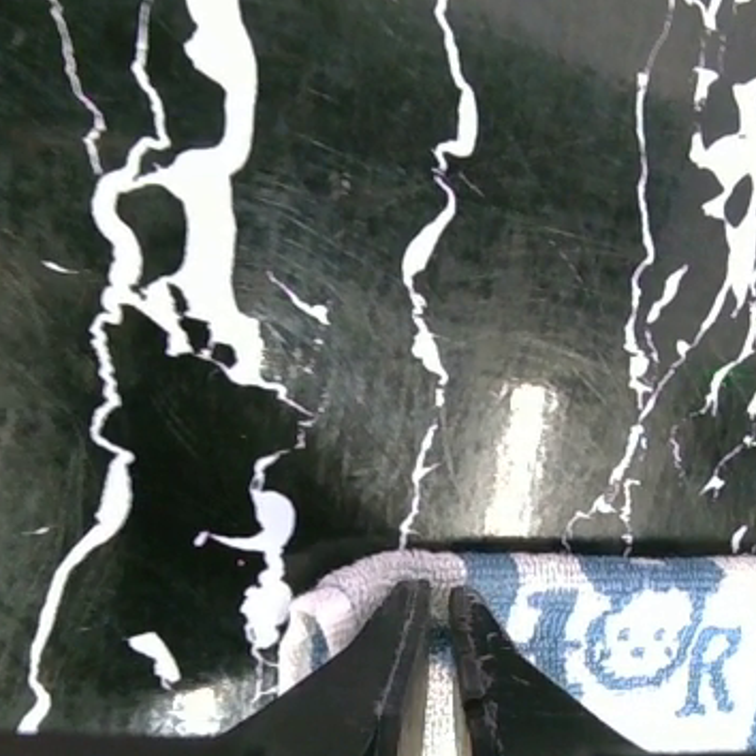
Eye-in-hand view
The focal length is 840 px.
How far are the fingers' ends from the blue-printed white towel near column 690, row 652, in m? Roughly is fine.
about 0.06 m
